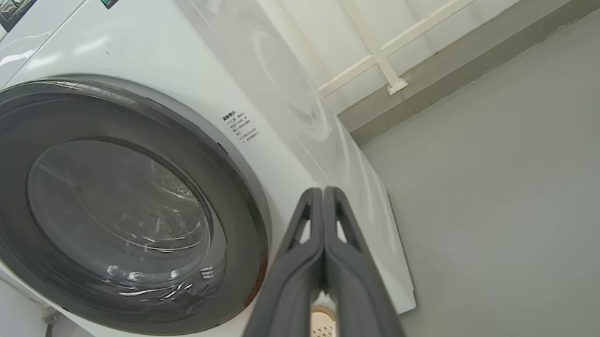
(1) how far away is the surface at (63, 258) from the camera in this shot
In cm, please. Round it. Don't use digits.
Solution: Sixty centimetres.
(2) Depth-wise, the surface at (407, 54) or the surface at (520, 313): which comes first?
Solution: The surface at (520, 313).
(3) If I drew a straight line from the surface at (369, 88) to the surface at (520, 313), how long would it be in cm? Round it. Don't use digits.
Solution: Ninety-four centimetres.
(4) Which is nearer in depth, the surface at (166, 333) or the surface at (369, 88)?
Solution: The surface at (166, 333).
(5) The surface at (278, 129) is how far from the surface at (166, 333) in cm? Round it. Don't use digits.
Solution: Forty-three centimetres.
(6) How far is the surface at (63, 258) from the surface at (549, 332) in cm? Round it. Don't use digits.
Solution: Seventy-five centimetres.
